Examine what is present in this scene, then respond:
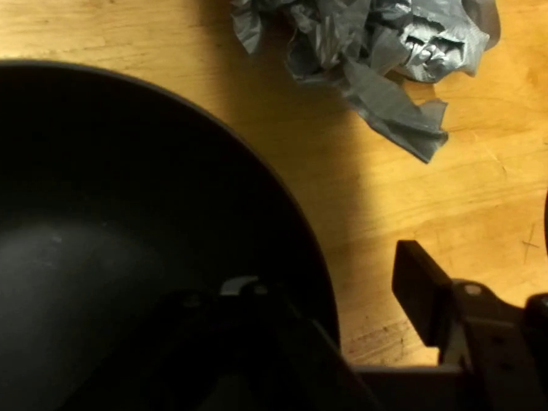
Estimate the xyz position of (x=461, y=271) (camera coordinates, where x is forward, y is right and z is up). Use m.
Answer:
(0.254, 0.104, -0.037)

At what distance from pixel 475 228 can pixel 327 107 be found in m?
0.11

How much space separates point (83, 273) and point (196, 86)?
94 millimetres

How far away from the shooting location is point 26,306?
154mm

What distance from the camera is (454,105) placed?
0.26 metres

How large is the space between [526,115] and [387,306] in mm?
151

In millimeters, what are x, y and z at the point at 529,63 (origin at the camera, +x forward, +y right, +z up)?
(286, 158, 88)

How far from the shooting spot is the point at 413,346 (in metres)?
0.24

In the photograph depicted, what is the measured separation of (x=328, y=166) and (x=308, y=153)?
0.01 metres

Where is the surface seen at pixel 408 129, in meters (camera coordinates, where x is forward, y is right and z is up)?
(0.158, 0.046, 0.026)

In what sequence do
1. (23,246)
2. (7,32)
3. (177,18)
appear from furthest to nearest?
(177,18) → (7,32) → (23,246)

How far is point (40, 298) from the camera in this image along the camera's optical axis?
156mm

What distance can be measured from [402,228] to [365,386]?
17.0 cm

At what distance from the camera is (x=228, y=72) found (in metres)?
0.21

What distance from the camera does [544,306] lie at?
118 millimetres

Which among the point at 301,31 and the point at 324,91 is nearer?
the point at 301,31

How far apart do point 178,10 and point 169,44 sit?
0.64 inches

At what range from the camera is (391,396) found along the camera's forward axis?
0.288 feet

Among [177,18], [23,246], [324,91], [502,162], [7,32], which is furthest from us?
[502,162]

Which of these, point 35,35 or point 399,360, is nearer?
point 35,35

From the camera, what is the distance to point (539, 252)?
27.7cm

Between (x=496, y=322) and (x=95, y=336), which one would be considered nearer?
(x=496, y=322)

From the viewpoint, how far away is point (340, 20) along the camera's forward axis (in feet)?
0.53
